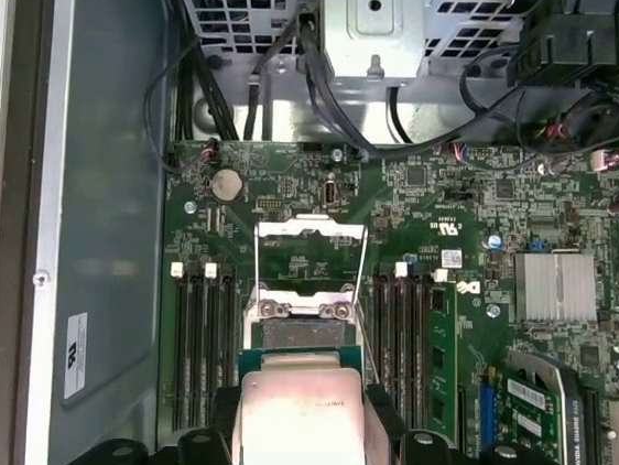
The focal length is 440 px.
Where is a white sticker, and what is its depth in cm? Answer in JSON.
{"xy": [75, 357], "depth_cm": 16.7}
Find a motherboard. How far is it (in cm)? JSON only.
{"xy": [491, 277], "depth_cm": 27.7}
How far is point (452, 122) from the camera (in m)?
0.301
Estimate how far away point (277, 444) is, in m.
0.148
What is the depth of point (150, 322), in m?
0.262
